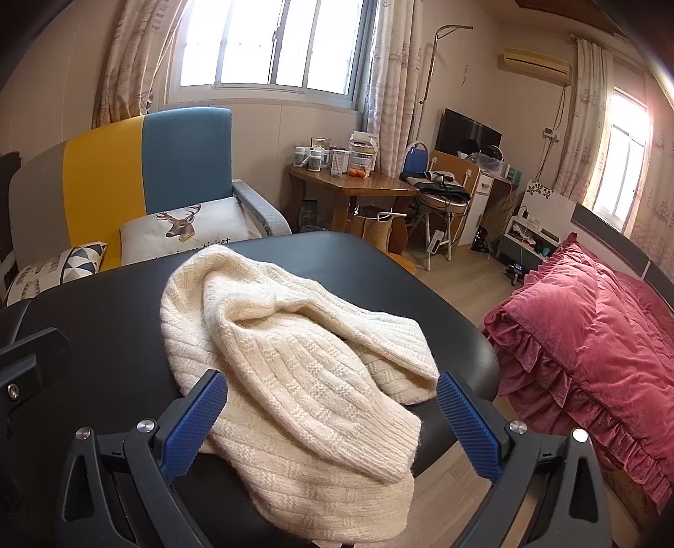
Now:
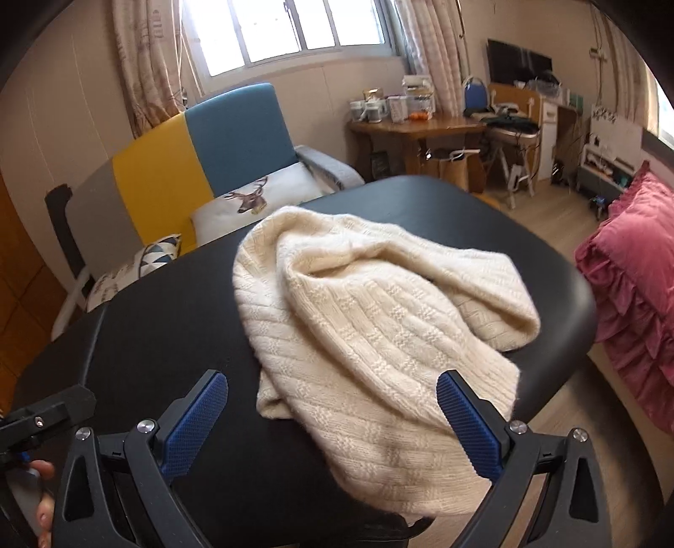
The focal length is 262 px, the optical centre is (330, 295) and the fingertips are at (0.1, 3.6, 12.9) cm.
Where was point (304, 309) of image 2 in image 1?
[233, 356]
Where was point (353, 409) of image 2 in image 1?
[274, 448]
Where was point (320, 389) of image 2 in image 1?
[244, 430]
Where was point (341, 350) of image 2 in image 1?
[264, 397]
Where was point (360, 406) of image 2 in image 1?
[280, 446]
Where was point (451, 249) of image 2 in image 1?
[364, 311]
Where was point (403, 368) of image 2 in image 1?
[318, 416]
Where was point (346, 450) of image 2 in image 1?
[270, 484]
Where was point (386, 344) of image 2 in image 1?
[303, 394]
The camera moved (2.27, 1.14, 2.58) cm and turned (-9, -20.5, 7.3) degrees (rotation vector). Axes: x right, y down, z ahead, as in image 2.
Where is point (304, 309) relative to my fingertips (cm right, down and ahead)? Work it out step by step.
Match in image 1: (233, 356)
Lens distortion: too large to triangulate
Depth ≈ 22.1 cm
Right of the camera = (x - centre x) × depth / focal length = (304 - 330) × 22.1 / 262 = -2.2 cm
Down from the camera = (y - centre y) × depth / focal length = (309 - 295) × 22.1 / 262 = 1.2 cm
Offset = (right, down, depth) - fingertips = (-2.2, 1.2, 22.1) - (0.1, 3.6, 12.9) = (-2.3, -2.4, 9.2) cm
Is that point where the fingertips would close? no
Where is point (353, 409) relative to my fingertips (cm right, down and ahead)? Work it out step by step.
Match in image 1: (274, 448)
Lens distortion: too large to triangulate
Depth ≈ 18.5 cm
Right of the camera ≈ 1.7 cm
Down from the camera ≈ 8.6 cm
Offset = (right, down, depth) - fingertips = (1.7, 8.6, 18.5) - (0.1, 3.6, 12.9) = (1.6, 5.0, 5.6) cm
Is that point where the fingertips would close? no
